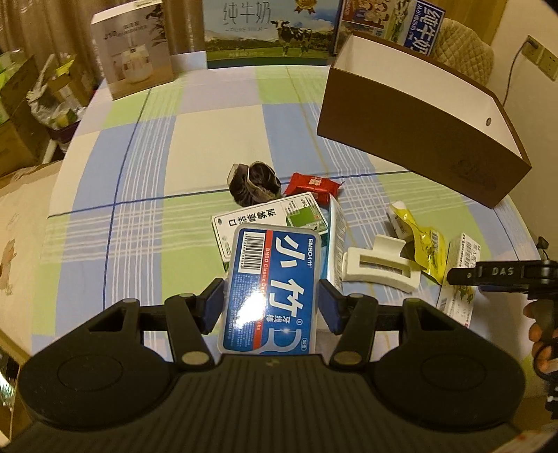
<question>If the robot turned its wrist camera as little as possible so that the yellow pouch just slipped out of view, would it turn right or left? Return JSON.</question>
<answer>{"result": "left"}</answer>
<question>Which side of the image, right or left, is nearer to the yellow pouch? Return JSON.</question>
<answer>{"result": "right"}</answer>
